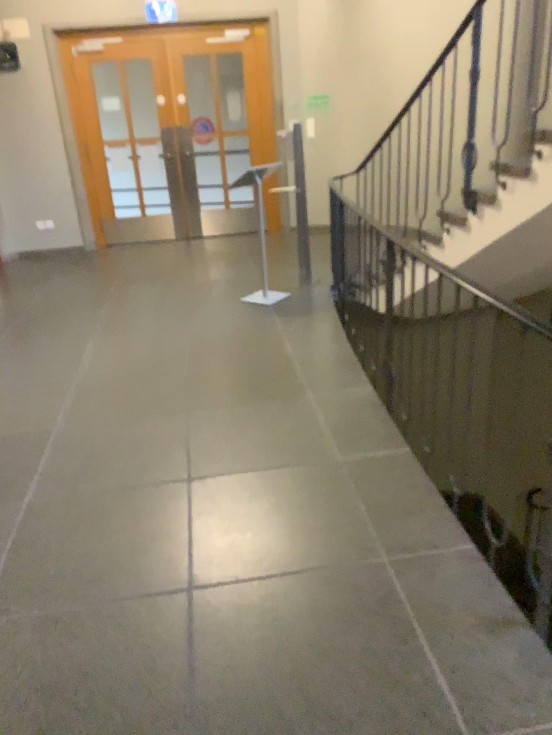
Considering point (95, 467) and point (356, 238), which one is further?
point (356, 238)

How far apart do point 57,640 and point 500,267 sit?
303 cm

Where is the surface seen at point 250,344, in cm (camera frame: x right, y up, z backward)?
(-17, 10, -409)

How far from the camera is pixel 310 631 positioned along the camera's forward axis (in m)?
1.84

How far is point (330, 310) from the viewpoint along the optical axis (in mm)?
4656

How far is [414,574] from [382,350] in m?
1.43

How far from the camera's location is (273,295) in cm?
499

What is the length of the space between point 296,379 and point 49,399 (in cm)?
143

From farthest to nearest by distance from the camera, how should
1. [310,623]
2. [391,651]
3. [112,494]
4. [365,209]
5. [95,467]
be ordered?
[365,209]
[95,467]
[112,494]
[310,623]
[391,651]

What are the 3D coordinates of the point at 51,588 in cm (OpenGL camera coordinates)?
(-76, -79, -208)

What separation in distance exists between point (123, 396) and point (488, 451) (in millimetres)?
2150

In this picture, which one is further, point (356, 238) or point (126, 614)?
point (356, 238)

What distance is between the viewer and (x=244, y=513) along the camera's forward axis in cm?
240

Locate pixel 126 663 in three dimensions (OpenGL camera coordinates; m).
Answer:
(-0.43, -0.89, -1.78)

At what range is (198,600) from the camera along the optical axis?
199 centimetres

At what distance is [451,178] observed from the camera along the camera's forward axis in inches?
146

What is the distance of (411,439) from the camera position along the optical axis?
8.88 ft

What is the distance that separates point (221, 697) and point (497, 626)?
0.84 meters

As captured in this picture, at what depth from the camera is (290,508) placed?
2.42 m

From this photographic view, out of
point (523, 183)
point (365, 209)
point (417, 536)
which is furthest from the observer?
point (365, 209)

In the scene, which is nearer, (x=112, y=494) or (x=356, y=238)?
(x=112, y=494)

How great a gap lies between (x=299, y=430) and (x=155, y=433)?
72 centimetres

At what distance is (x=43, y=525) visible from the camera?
2420 mm
